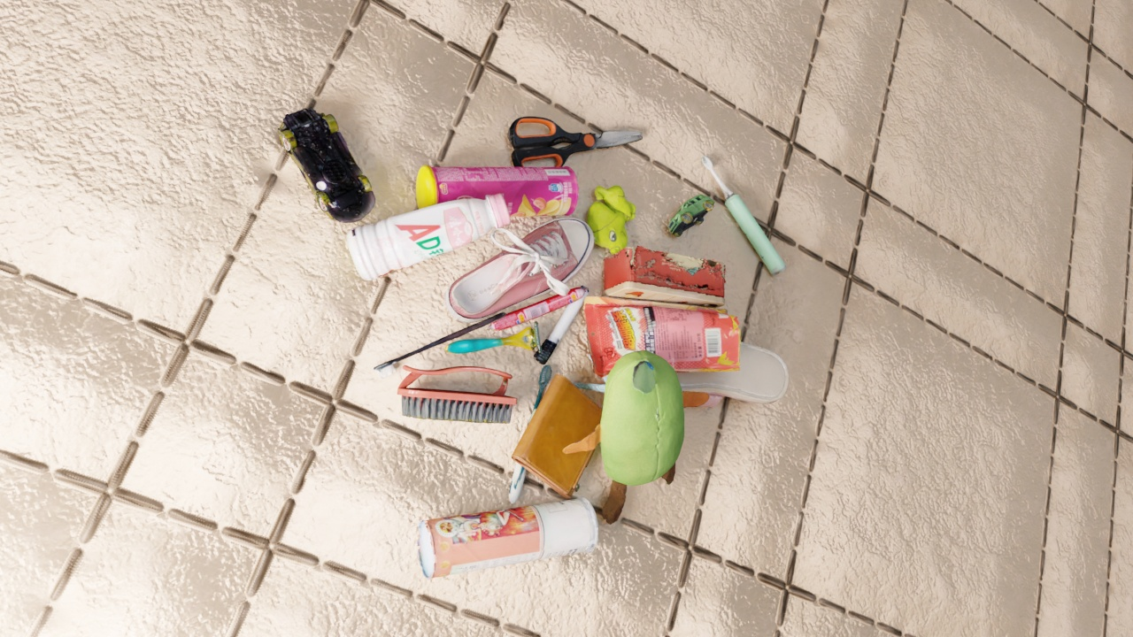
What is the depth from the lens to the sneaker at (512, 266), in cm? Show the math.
Opposite edges: (454, 313), (593, 236)
True span across the line of sight ≈ 21.1 cm
Span in pixels = √((593 − 454)² + (313 − 236)²) = 159 px
Focal length ≈ 810 px
Distance from the camera = focal length × true span / span in pixels = 810 × 21.1 / 159 = 107.5 cm
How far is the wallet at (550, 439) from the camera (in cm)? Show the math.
Opposite edges: (586, 393), (541, 482)
True span across the line of sight ≈ 13.1 cm
Span in pixels = √((586 − 541)² + (482 − 393)²) = 100 px
Distance from the camera = focal length × true span / span in pixels = 810 × 13.1 / 100 = 106.1 cm
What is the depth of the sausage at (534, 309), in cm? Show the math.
Opposite edges: (492, 327), (587, 291)
True span across the line of sight ≈ 13.8 cm
Span in pixels = √((587 − 492)² + (327 − 291)²) = 102 px
Distance from the camera = focal length × true span / span in pixels = 810 × 13.8 / 102 = 109.6 cm
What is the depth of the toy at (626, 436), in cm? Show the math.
Opposite edges: (679, 379), (601, 510)
True span across the line of sight ≈ 19.9 cm
Span in pixels = √((679 − 601)² + (510 − 379)²) = 152 px
Distance from the camera = focal length × true span / span in pixels = 810 × 19.9 / 152 = 106.0 cm
